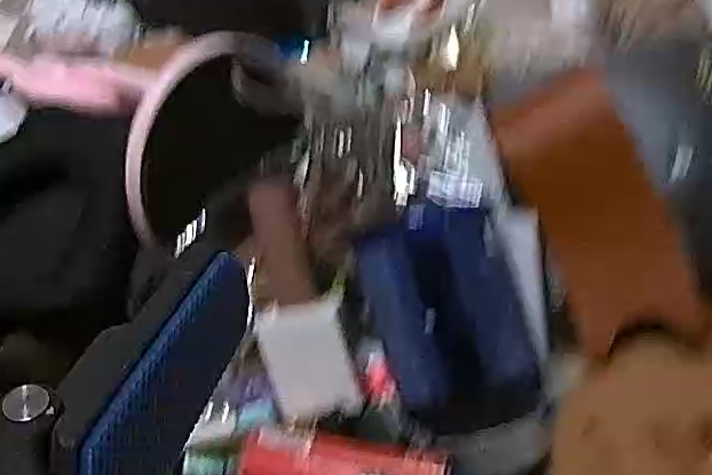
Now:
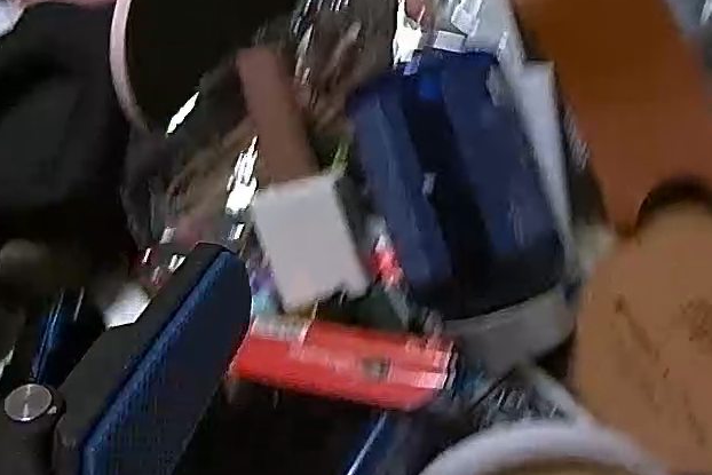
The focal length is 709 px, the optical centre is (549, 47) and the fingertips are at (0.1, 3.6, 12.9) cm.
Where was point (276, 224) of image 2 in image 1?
[279, 344]
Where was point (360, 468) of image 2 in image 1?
out of view
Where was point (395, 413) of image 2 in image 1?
out of view
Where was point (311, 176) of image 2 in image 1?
[313, 301]
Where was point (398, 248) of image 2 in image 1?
[395, 371]
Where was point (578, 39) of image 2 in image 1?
[561, 193]
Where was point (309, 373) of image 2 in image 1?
out of view
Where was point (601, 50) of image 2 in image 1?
[581, 202]
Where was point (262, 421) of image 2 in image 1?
out of view
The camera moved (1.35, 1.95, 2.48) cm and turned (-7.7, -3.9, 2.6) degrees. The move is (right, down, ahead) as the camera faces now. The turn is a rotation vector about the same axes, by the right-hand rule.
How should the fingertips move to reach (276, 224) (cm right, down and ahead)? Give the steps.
In image 1: (279, 344)
Lens distortion: too large to triangulate
Estimated depth ≈ 20.9 cm
Right of the camera ≈ -8.7 cm
Down from the camera ≈ 5.6 cm
From the fingertips = (right, down, depth) − fingertips = (-8.7, 5.6, 20.9) − (0.1, 3.6, 12.9) = (-8.8, 2.0, 8.0) cm
Between the fingers? no
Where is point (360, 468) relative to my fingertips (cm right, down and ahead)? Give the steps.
In image 1: out of view, so can't triangulate
Estimated depth ≈ 16.8 cm
Right of the camera ≈ -5.3 cm
Down from the camera ≈ 11.8 cm
From the fingertips = (right, down, depth) − fingertips = (-5.3, 11.8, 16.8) − (0.1, 3.6, 12.9) = (-5.4, 8.2, 3.9) cm
Between the fingers? no
